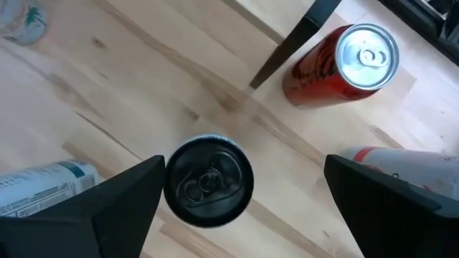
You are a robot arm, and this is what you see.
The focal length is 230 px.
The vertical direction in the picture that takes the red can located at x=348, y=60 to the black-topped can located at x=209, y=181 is down.
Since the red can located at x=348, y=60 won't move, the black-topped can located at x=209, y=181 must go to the right in the image to meet it.
